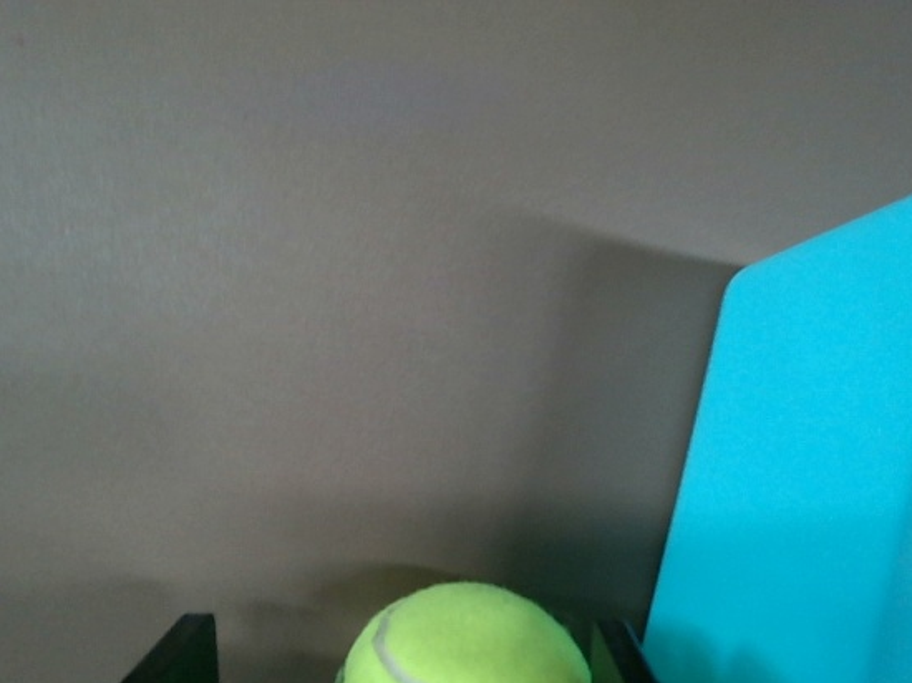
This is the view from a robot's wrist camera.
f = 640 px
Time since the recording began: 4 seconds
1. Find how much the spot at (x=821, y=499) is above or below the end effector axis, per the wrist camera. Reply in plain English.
Should be 4.1 cm up.
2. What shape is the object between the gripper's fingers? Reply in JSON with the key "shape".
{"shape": "round"}
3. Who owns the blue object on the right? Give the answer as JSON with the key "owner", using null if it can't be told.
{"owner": null}
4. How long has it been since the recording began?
It has been 4 seconds since the recording began.
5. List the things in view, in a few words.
Tennis ball, blue object, black gripper fingers, grey surface
